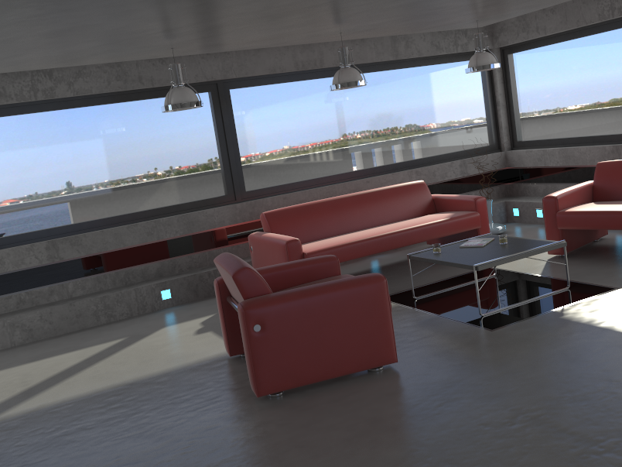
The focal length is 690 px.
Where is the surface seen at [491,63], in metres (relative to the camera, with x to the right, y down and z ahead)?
(2.03, -1.91, 7.73)

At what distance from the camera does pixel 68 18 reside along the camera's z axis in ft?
14.1

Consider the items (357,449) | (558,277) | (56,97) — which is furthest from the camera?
(56,97)

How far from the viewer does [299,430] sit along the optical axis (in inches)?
160

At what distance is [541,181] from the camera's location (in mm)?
9659

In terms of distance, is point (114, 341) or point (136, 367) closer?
point (136, 367)

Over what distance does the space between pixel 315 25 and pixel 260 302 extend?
2.92 metres

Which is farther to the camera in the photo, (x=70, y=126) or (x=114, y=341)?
(x=70, y=126)

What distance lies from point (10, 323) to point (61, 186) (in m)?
1.58

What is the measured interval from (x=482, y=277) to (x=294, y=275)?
2327mm

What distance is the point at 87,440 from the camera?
4.34 m

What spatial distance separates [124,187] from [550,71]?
230 inches

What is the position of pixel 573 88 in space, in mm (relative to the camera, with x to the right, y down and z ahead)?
(3444, -1900, 9075)

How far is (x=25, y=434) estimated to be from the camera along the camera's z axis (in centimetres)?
458

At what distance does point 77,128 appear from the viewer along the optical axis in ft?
24.7

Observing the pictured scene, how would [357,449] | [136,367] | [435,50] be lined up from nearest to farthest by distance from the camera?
[357,449], [136,367], [435,50]

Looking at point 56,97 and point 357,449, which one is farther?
point 56,97

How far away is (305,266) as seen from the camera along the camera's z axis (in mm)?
5575

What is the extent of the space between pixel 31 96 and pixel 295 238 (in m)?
3.19

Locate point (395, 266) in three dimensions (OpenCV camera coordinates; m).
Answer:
(0.99, 0.38, 8.07)

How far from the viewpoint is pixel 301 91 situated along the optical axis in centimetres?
874

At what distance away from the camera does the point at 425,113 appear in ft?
31.6

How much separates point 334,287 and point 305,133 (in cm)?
451
